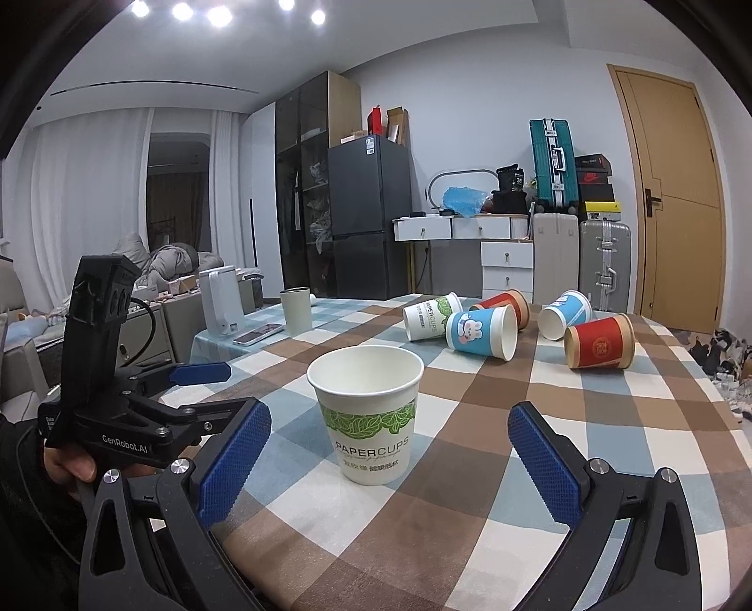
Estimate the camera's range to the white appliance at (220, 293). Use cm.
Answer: 81 centimeters
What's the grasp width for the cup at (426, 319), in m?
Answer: 0.06 meters
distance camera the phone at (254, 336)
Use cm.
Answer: 81 centimeters
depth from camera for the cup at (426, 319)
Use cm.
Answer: 43 centimeters
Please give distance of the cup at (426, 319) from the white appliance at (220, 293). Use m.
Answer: 0.71 meters
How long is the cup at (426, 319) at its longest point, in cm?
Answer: 9 centimeters
